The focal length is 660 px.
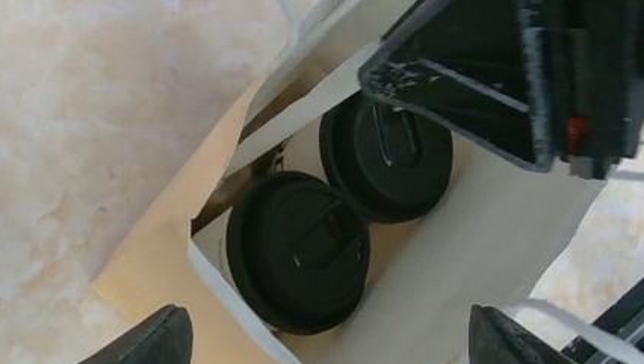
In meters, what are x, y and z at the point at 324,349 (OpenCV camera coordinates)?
(0.001, 0.088, 0.335)

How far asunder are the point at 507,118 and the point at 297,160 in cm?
18.9

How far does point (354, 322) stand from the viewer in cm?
34.0

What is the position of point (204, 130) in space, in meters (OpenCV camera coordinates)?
(-0.086, -0.037, 0.488)

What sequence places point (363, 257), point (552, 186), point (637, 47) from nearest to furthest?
point (637, 47), point (552, 186), point (363, 257)

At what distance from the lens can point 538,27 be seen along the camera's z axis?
16.3cm

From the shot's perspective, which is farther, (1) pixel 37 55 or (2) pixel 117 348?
(1) pixel 37 55

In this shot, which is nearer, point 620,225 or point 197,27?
point 197,27

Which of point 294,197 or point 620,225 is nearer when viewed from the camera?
point 294,197

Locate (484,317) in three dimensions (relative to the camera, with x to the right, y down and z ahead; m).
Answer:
(0.034, 0.028, 0.134)

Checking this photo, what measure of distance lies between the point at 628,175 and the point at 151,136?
1.459 feet

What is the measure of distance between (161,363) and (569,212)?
199mm

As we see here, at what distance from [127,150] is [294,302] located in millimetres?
202

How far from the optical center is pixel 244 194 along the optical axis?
0.336 metres

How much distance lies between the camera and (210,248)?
34.1 cm

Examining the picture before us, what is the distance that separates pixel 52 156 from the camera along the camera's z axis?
44.0cm

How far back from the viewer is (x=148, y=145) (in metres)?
0.468

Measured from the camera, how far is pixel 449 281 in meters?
0.296

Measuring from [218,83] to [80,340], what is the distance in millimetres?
210

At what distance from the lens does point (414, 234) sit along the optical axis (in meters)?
0.378

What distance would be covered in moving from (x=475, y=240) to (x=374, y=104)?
0.333 ft

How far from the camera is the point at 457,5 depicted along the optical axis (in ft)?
0.621

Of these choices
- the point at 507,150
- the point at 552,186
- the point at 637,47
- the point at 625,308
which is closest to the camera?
the point at 637,47
